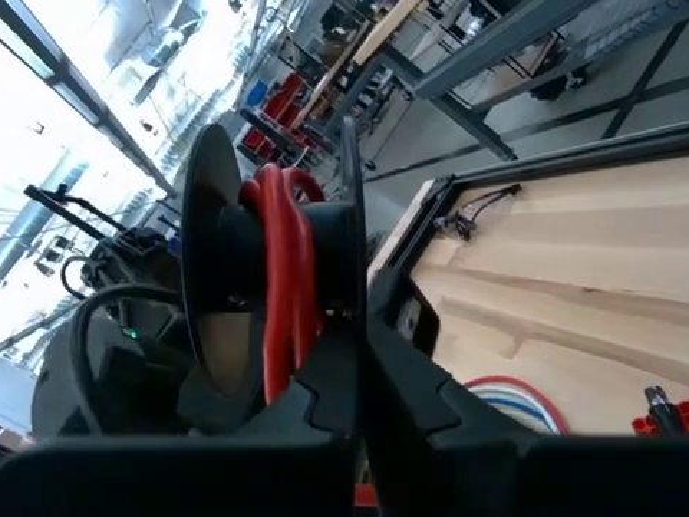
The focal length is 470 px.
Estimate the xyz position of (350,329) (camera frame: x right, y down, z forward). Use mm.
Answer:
(1, 14, 95)

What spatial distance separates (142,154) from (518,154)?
356.5cm

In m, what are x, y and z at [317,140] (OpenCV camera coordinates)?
(-0.295, -1.274, 4.959)

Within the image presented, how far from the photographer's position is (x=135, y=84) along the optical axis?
4487 millimetres

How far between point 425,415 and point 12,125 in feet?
14.11

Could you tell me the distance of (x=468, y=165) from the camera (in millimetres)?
2861

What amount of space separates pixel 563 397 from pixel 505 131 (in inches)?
102.36

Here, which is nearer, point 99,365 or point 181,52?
point 99,365

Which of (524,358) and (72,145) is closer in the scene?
(524,358)

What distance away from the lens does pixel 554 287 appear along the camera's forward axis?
1.512ft

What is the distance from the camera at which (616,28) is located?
1366 millimetres

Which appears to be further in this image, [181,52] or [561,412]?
[181,52]

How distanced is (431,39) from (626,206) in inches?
67.27

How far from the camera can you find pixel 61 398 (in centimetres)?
20.5

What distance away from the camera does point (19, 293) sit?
4.20 metres

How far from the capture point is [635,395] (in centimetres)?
32.9

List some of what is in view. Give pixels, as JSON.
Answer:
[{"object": "small black spool", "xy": [234, 259]}]

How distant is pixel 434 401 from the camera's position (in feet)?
0.22
